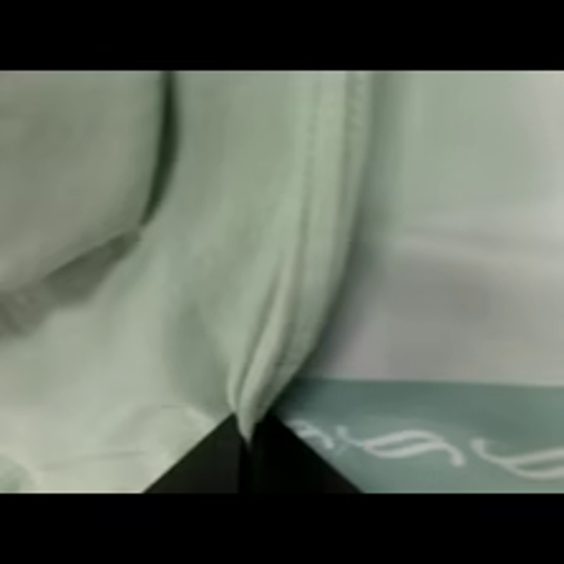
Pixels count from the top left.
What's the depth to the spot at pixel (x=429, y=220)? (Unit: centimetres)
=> 13.2
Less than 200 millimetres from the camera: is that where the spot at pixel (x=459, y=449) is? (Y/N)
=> Y
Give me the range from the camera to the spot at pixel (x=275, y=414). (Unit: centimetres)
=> 17.9
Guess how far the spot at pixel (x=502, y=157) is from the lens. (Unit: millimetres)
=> 119
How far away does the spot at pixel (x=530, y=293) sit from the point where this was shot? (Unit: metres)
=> 0.128
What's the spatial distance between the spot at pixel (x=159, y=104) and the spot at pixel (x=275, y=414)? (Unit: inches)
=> 3.8
